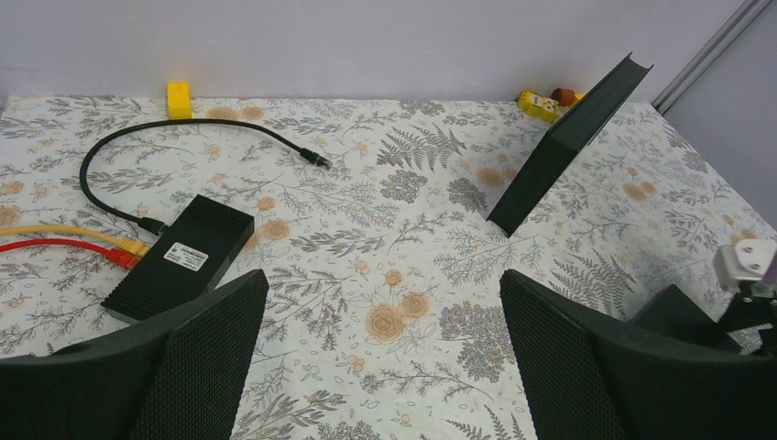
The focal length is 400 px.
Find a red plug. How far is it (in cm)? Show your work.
Pixel: (120, 257)
Edges: (108, 251), (135, 264)
Span in the image = √((135 − 108)² + (264 − 251)²) = 30 px
True span ≈ 2.8 cm
Distance from the camera = focal length × true span / span in the image = 400 × 2.8 / 30 = 37.3 cm
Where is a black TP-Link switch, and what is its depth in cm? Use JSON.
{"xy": [179, 270], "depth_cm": 36.5}
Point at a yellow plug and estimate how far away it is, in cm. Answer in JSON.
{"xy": [179, 103], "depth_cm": 50.0}
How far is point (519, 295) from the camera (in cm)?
12.9
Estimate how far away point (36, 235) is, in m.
0.381
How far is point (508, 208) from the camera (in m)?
0.497
